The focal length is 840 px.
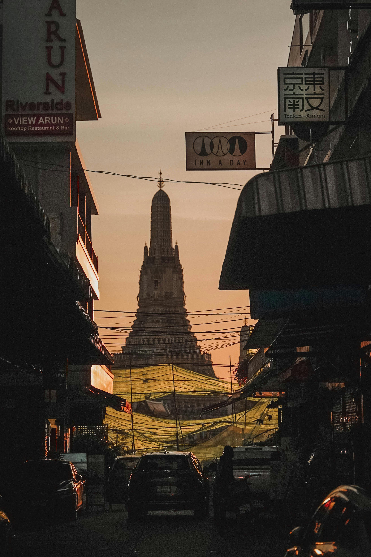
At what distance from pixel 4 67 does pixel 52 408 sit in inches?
509

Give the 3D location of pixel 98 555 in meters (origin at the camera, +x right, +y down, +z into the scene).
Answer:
(-1.26, 4.02, 12.22)

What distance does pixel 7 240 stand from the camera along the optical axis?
12016mm

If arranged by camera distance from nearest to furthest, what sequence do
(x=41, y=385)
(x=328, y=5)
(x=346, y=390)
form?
(x=328, y=5) < (x=346, y=390) < (x=41, y=385)

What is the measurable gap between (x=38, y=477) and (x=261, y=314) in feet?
27.0

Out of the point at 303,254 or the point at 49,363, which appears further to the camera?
the point at 49,363

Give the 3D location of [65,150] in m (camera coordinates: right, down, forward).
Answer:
(-4.85, -5.18, 33.97)

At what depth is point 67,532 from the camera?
16.1 meters

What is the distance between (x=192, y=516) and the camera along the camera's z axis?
21.3m

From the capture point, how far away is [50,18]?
3219cm

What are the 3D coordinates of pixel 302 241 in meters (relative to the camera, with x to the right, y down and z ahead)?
(1.35, -0.43, 9.69)

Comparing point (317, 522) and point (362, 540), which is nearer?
point (362, 540)

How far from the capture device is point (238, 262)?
33.9ft

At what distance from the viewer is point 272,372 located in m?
28.5

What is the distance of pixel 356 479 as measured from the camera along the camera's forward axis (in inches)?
779

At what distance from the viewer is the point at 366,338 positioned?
53.1ft

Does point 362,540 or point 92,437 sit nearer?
point 362,540

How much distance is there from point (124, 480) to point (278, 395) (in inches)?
592

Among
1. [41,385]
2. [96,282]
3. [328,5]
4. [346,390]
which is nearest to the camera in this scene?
[328,5]

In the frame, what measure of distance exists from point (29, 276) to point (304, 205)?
25.0ft

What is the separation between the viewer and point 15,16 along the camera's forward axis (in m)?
32.3

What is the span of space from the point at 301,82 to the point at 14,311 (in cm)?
795

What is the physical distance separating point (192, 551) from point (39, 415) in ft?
70.0
